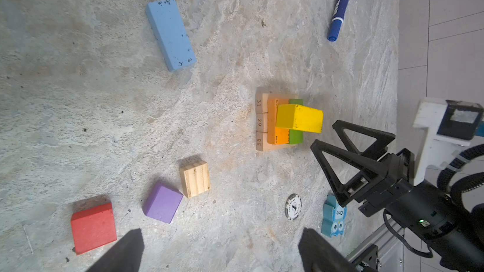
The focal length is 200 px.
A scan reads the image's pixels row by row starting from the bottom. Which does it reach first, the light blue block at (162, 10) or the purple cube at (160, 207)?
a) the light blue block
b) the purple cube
b)
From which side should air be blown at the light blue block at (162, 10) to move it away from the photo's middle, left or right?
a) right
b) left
a)
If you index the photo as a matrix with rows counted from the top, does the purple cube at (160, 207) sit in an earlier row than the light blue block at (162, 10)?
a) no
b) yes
a)
